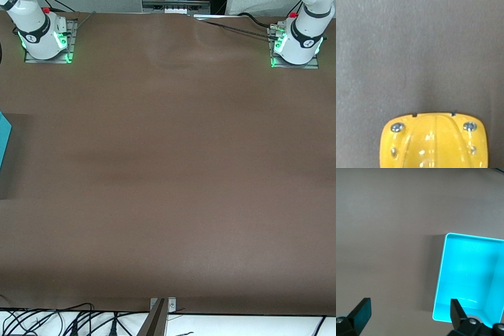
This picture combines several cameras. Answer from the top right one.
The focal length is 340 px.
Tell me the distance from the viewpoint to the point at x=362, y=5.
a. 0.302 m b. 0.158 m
b. 0.158 m
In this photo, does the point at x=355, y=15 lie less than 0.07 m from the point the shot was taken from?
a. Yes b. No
b. No
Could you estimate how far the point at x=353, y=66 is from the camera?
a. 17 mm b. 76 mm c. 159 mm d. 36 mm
c. 159 mm
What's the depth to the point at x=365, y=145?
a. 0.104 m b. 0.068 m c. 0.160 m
c. 0.160 m
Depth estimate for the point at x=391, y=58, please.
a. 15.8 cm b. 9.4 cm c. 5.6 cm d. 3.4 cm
a. 15.8 cm
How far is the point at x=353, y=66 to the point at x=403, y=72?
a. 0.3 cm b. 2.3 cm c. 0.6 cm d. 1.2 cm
b. 2.3 cm
